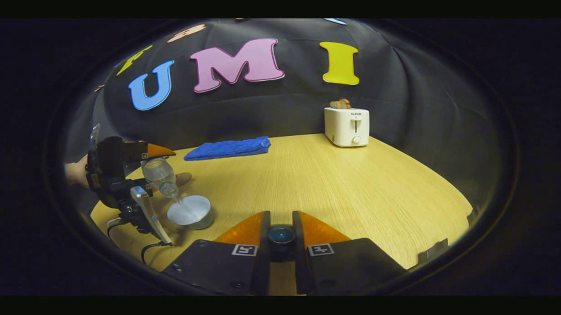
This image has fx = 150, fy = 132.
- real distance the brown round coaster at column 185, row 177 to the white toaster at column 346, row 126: 0.590 meters.
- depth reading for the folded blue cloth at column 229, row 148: 0.578 meters.
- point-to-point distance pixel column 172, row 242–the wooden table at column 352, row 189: 0.382 meters.
